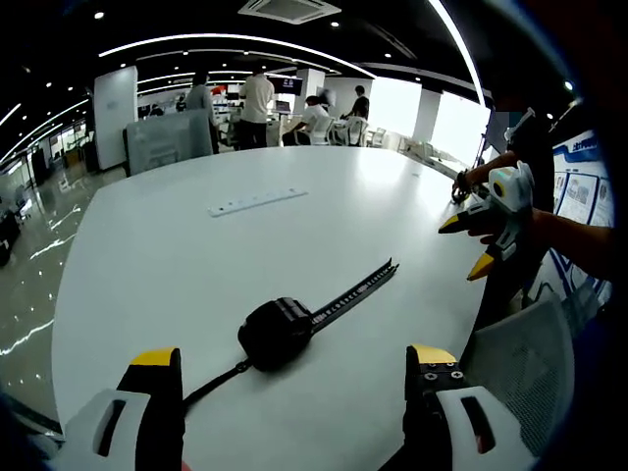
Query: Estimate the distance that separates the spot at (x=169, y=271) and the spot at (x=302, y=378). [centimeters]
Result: 28.3
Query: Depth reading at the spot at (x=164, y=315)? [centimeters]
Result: 25.1
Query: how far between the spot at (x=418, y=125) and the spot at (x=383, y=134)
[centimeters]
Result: 119.2
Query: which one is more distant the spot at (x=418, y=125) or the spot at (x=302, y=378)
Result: spot at (x=418, y=125)
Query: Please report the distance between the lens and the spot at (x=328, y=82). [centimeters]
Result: 490.6
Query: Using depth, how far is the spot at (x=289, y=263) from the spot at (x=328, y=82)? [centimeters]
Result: 687.3
